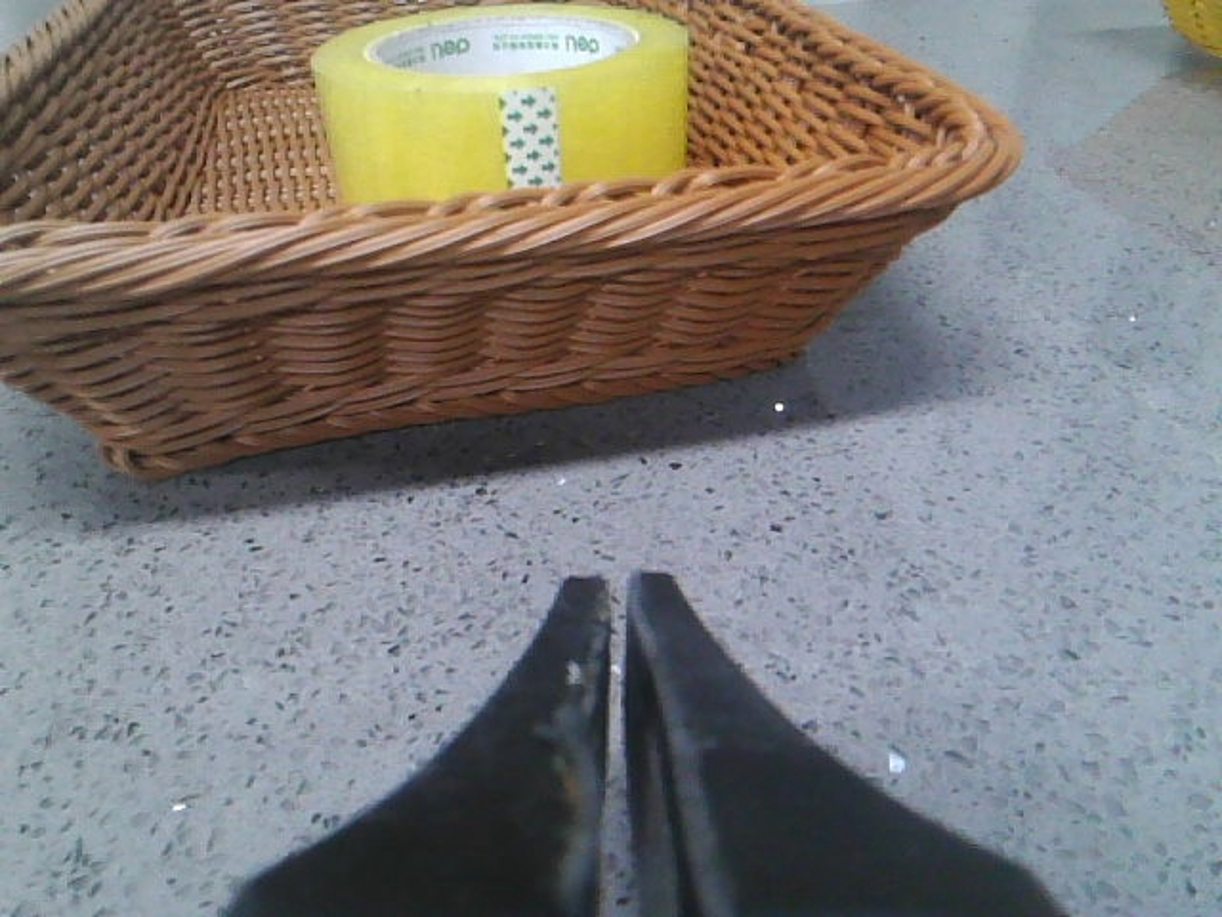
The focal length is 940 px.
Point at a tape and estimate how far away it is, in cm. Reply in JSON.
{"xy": [499, 100], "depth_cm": 24.3}
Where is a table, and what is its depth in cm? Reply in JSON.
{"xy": [993, 514], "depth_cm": 20.6}
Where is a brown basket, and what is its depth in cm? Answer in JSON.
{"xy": [573, 211], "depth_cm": 17.7}
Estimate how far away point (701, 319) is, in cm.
21.3
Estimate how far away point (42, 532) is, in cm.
20.4
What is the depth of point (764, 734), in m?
0.076
